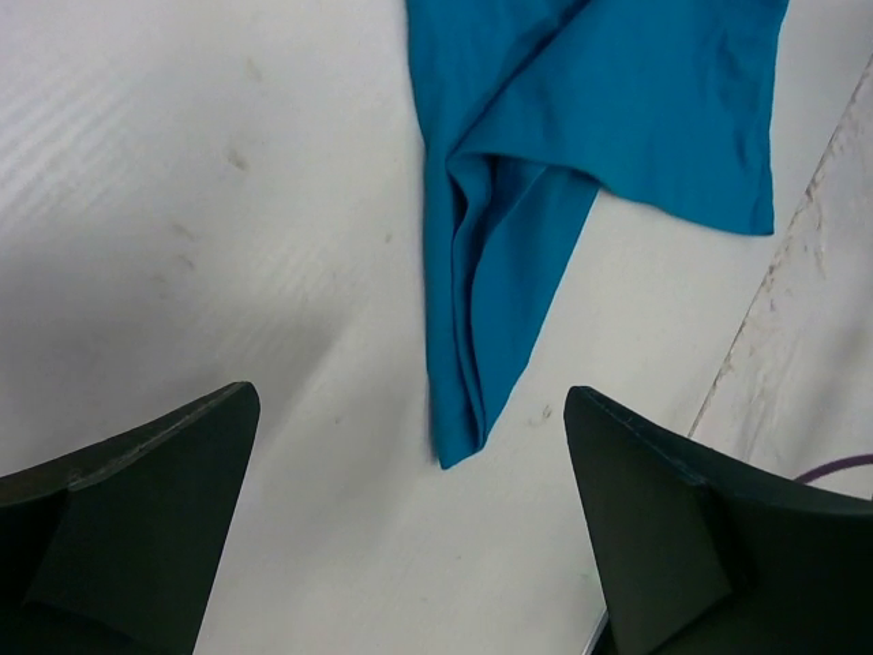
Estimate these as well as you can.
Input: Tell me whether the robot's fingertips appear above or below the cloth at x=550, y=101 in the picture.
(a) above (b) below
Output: (b)
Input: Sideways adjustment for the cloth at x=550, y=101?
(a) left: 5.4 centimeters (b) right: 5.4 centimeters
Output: (b)
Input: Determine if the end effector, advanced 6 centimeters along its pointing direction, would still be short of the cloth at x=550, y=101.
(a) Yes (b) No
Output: (a)
